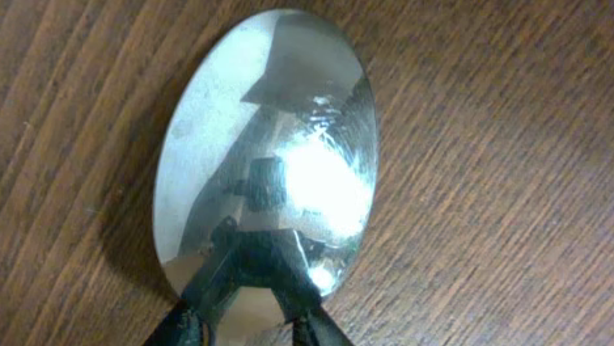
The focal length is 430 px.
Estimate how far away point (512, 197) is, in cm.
9.2
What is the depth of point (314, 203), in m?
0.082
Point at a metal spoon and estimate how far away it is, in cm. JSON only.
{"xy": [269, 159], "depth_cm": 8.1}
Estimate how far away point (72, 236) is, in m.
0.101
